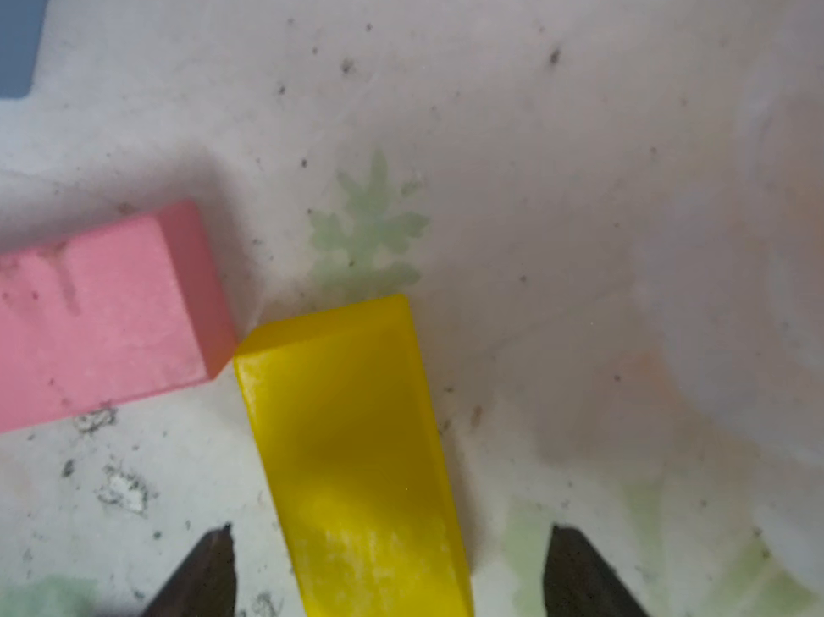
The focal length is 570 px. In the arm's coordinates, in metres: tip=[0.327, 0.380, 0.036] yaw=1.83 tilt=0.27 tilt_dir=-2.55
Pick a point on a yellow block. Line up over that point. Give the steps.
Yellow block: pixel (330, 371)
Going straight down, the gripper lands at: (387, 538)
Error right in the picture ≈ -0.009 m
Error up in the picture ≈ 0.029 m
Picture right, in the arm's axes = (cos(yaw), sin(yaw)) = (cos(1.83), sin(1.83)) = (-0.256, 0.967)
Picture up, in the arm's axes = (-sin(yaw), cos(yaw)) = (-0.967, -0.256)
Move = error right × picture right + error up × picture up = -0.009 × (-0.256, 0.967) + 0.029 × (-0.967, -0.256) = (-0.026, -0.016) m
Target = tip + move = (0.327, 0.380) + (-0.026, -0.016) = (0.301, 0.364) m
Length of the move = √((-0.026)² + (-0.016)²) = 0.031 m
Lined up already (within 0.02 m)? 0.031 ≥ 0.02, so no
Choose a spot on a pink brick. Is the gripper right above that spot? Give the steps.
Pink brick: pixel (87, 322)
Going straight down, the gripper lands at: (387, 538)
Error right in the picture ≈ -0.049 m
Error up in the picture ≈ 0.036 m
Picture right, in the arm's axes = (cos(yaw), sin(yaw)) = (cos(1.83), sin(1.83)) = (-0.256, 0.967)
Picture up, in the arm's axes = (-sin(yaw), cos(yaw)) = (-0.967, -0.256)
Move = error right × picture right + error up × picture up = -0.049 × (-0.256, 0.967) + 0.036 × (-0.967, -0.256) = (-0.022, -0.057) m
Target = tip + move = (0.327, 0.380) + (-0.022, -0.057) = (0.305, 0.323) m
Length of the move = √((-0.022)² + (-0.057)²) = 0.061 m
Lined up (within 0.02 m)? 0.061 ≥ 0.02, so no
